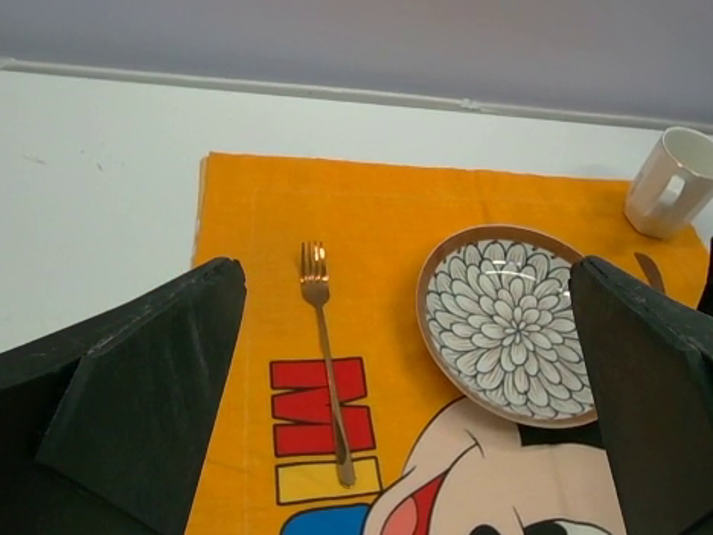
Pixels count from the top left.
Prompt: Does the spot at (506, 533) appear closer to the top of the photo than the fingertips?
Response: No.

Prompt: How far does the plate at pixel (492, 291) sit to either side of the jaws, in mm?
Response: That's 65 millimetres to the right.

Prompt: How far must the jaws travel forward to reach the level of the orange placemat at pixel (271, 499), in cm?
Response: It's 1.5 centimetres.

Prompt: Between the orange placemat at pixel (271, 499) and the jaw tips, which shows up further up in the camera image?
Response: The jaw tips are further up in the camera image.

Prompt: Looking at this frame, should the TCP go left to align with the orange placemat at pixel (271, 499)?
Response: Yes.

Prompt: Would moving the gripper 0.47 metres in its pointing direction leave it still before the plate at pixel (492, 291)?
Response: No.

